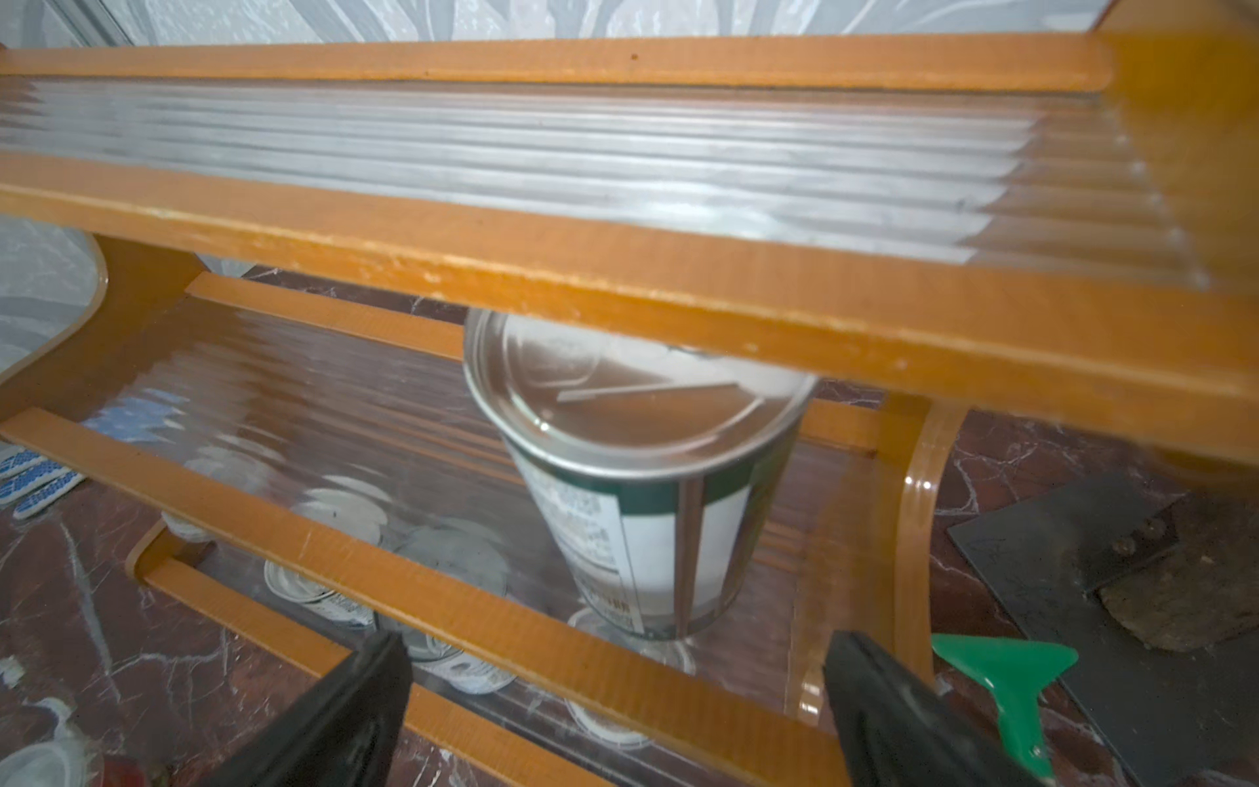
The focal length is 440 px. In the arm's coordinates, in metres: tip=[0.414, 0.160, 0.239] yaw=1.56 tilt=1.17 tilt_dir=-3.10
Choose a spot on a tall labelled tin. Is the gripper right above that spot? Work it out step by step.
Tall labelled tin: pixel (648, 490)
Going straight down, the gripper lands at: (642, 704)
Error right in the picture ≈ 0.009 m
Error up in the picture ≈ 0.014 m
Picture right, in the arm's axes = (cos(yaw), sin(yaw)) = (cos(1.56), sin(1.56)) = (0.011, 1.000)
Picture up, in the arm's axes = (-sin(yaw), cos(yaw)) = (-1.000, 0.011)
Move = error right × picture right + error up × picture up = 0.009 × (0.011, 1.000) + 0.014 × (-1.000, 0.011) = (-0.014, 0.009) m
New position = tip + move = (0.414, 0.160) + (-0.014, 0.009) = (0.400, 0.169) m
Length of the move = √((-0.014)² + 0.009²) = 0.017 m
Lined up (within 0.02 m)? 0.017 < 0.02, so yes
